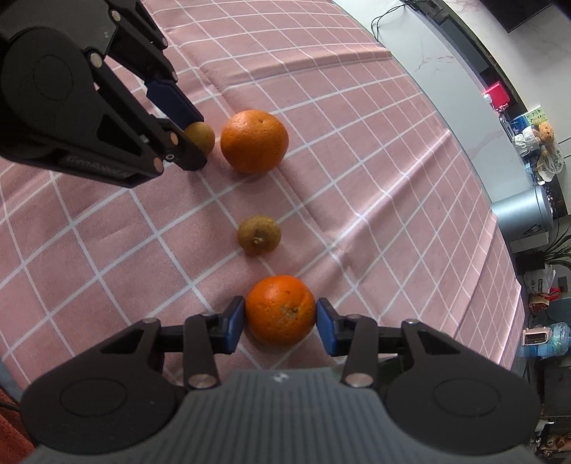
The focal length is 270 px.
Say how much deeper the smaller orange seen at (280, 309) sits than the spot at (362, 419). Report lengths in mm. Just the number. 84
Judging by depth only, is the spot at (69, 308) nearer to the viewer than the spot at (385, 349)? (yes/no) no
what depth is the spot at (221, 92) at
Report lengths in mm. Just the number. 197
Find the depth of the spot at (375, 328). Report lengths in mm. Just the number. 88
